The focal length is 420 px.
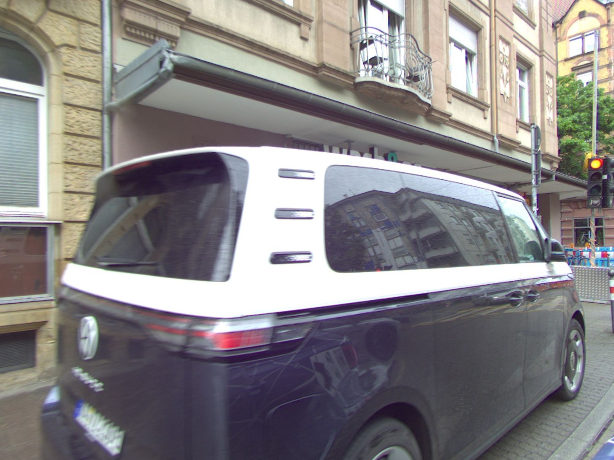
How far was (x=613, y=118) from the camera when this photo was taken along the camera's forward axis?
93.2 ft

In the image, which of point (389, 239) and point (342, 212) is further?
point (389, 239)

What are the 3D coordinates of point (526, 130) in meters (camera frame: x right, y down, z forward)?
(7.01, -3.07, 13.93)

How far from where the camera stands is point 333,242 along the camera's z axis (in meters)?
2.21

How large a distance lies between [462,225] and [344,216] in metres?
1.66

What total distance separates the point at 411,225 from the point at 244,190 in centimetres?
85

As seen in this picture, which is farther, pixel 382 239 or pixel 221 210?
pixel 382 239

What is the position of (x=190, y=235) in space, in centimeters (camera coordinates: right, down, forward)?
(-43, 2, 152)

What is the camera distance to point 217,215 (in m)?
1.73

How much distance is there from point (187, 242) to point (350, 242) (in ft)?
2.83

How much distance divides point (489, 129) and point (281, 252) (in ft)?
32.8

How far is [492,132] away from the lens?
1197 cm

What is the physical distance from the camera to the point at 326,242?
7.34 ft

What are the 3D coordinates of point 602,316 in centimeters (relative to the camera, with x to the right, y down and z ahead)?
(529, 149, 785)

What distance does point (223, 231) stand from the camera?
1447 millimetres

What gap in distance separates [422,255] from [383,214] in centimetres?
138

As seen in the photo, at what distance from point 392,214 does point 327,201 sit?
0.43 meters

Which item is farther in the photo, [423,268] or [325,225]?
[423,268]

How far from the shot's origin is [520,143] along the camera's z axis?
44.2 feet

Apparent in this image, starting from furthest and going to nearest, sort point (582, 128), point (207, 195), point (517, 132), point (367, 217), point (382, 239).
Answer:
point (582, 128) → point (517, 132) → point (382, 239) → point (367, 217) → point (207, 195)

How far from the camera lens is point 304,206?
1609 millimetres

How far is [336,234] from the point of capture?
2.05m

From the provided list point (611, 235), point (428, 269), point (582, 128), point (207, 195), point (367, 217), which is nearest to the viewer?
point (207, 195)
